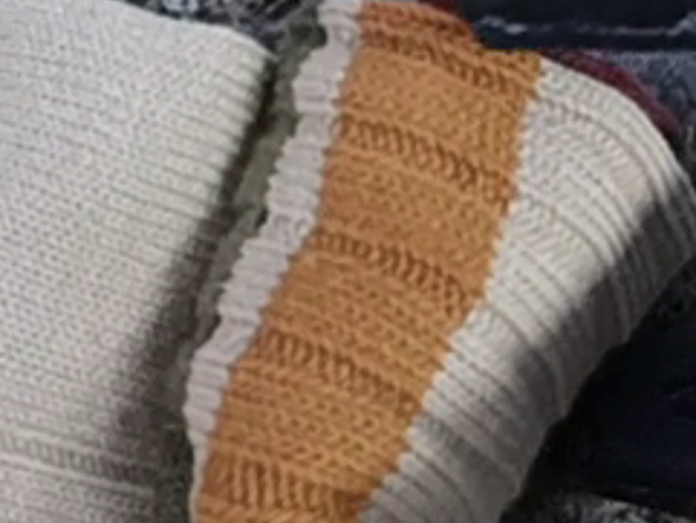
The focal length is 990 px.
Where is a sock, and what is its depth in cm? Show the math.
Position in the image: (469, 215)
Opposite edges: (219, 300), (521, 481)
Span in the image = √((521 - 219)² + (481 - 300)²) = 352 px
Actual span ≈ 3.5 cm
Distance from the camera = focal length × actual span / span in the image = 990 × 3.5 / 352 = 9.8 cm
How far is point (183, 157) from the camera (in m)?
0.11
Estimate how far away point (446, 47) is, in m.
0.10
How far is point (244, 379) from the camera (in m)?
0.09
